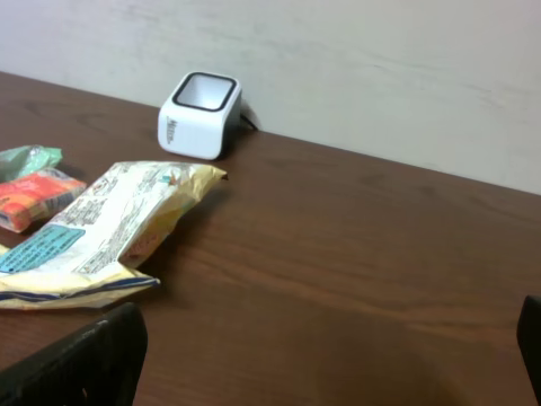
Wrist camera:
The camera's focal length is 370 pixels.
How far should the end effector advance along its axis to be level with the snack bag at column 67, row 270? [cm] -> Something like 13.1 cm.
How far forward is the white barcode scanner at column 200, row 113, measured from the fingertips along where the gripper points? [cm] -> Roughly 41.5 cm.
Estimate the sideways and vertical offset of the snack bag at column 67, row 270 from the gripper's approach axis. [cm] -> To line the gripper up with the snack bag at column 67, row 270 in its own frame, it should move 17.6 cm left and 7.3 cm down.
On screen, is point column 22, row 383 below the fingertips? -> Yes.
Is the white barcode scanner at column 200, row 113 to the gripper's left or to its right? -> Left for the white barcode scanner at column 200, row 113.
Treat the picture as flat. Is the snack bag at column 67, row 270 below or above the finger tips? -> The snack bag at column 67, row 270 appears above the finger tips in the picture.
